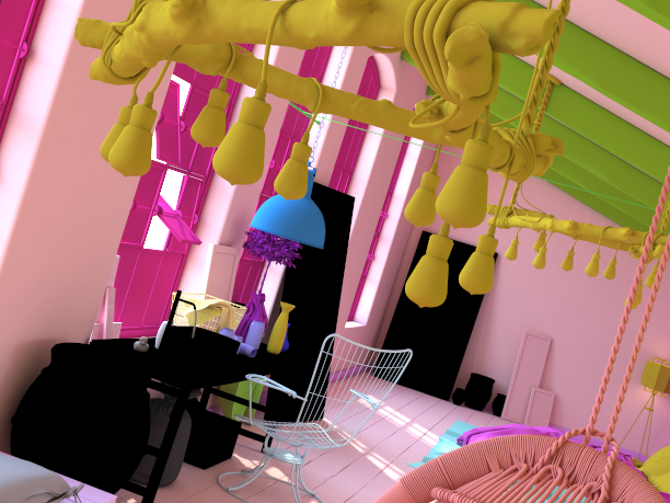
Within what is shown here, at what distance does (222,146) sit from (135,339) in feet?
14.9

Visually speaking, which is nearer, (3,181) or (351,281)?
(3,181)

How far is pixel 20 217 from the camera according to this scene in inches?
188

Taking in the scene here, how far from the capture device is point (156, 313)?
7148mm

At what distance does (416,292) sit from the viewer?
227 cm

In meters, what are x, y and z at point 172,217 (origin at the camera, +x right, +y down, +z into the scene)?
(-1.11, -0.23, 6.80)

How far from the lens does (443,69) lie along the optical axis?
68.4 inches

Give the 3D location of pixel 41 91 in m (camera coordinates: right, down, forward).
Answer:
(-1.39, -0.76, 4.76)

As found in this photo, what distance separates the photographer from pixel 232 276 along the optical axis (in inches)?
294

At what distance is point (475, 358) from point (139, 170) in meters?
11.9

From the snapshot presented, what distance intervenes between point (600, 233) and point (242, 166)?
18.6 feet

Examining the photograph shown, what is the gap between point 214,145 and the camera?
9.64 ft

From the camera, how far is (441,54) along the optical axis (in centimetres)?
172

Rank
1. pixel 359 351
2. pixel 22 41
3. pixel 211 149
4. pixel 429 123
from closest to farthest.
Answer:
pixel 429 123 → pixel 22 41 → pixel 211 149 → pixel 359 351

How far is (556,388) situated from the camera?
13.6m

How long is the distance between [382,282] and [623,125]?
5841mm

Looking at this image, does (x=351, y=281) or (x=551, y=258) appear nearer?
(x=351, y=281)

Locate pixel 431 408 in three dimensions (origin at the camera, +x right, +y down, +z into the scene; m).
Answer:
(1.25, 2.02, 12.48)

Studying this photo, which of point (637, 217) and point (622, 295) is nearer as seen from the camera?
point (637, 217)

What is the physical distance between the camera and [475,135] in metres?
2.31

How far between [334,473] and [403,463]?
1291 millimetres

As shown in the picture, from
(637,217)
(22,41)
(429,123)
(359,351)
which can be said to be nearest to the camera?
(429,123)

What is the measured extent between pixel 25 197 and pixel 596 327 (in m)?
10.2
